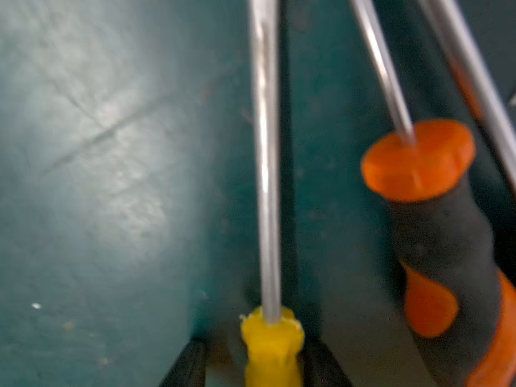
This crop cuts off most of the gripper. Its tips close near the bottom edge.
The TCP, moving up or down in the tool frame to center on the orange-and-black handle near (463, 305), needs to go 0.041 m up.
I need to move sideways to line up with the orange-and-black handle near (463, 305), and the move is 0.045 m right.
